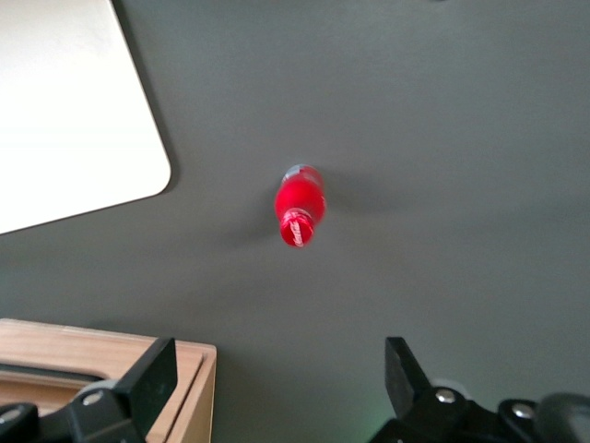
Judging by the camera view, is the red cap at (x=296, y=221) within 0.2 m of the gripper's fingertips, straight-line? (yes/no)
Yes.
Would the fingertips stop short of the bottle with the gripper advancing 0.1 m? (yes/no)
Yes.
